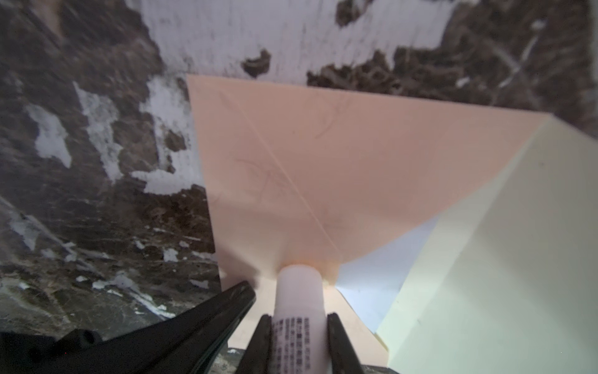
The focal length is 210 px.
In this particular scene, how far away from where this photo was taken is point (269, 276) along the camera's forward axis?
10.9 cm

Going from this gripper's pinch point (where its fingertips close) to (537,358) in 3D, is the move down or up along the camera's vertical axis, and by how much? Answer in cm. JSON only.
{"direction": "down", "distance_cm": 4.0}

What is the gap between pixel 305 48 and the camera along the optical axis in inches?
2.46

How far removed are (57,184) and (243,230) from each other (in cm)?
8.7

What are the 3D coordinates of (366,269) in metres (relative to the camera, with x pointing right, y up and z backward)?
(0.033, -0.037, -0.101)

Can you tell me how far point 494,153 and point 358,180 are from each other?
45 mm

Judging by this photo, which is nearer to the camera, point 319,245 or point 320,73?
point 320,73

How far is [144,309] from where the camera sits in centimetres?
14.0

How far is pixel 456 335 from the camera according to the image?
11.8cm

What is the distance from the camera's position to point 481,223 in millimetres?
84

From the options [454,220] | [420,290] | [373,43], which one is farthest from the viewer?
[420,290]

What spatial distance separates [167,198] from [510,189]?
0.448 ft

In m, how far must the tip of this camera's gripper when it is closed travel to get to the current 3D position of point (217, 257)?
0.045

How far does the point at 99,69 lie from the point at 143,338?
0.297 feet

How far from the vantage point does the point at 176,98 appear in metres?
0.073

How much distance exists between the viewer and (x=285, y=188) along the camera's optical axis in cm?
8.3

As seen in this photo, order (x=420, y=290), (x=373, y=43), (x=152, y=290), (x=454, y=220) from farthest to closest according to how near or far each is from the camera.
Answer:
(x=152, y=290) > (x=420, y=290) > (x=454, y=220) > (x=373, y=43)

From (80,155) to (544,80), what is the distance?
165 millimetres

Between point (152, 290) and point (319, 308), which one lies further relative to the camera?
point (152, 290)

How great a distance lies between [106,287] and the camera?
13.1cm

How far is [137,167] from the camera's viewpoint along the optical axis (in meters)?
0.087

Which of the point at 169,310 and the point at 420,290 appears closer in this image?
the point at 420,290

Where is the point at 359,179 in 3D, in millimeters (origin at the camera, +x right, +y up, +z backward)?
(23, 3, -79)

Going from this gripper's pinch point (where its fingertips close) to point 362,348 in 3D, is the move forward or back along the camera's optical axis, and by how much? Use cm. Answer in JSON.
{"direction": "forward", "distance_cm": 4.3}

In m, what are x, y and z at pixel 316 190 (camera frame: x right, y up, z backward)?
(0.008, -0.001, -0.083)

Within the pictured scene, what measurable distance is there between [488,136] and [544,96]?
0.016 m

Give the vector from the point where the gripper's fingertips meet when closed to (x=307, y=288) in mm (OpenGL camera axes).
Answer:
(6, 9, 2)
